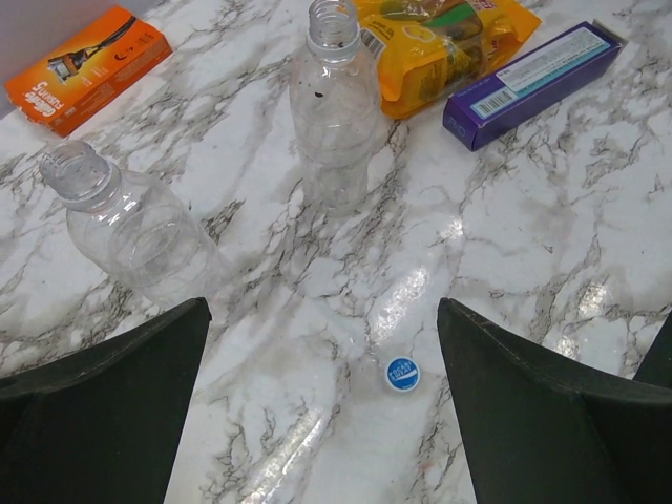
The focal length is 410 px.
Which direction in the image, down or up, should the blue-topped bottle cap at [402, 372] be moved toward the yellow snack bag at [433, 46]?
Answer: up
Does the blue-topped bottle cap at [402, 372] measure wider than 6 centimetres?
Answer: No
